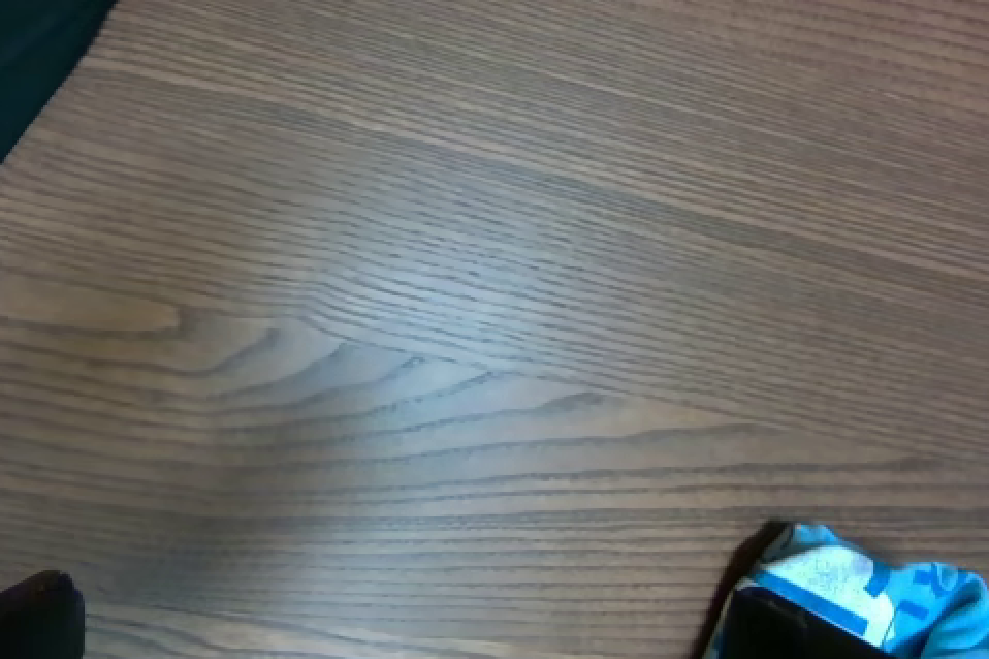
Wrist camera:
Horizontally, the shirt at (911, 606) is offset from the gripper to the right.
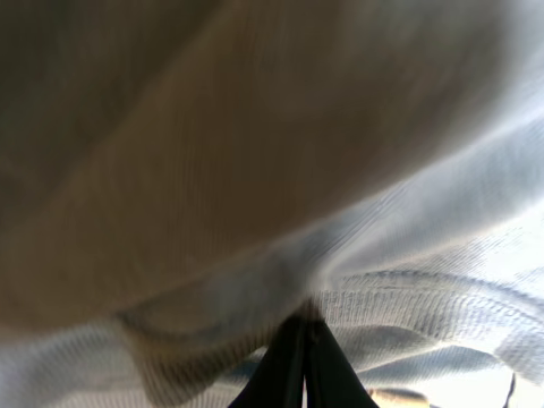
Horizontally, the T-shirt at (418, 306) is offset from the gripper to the right.
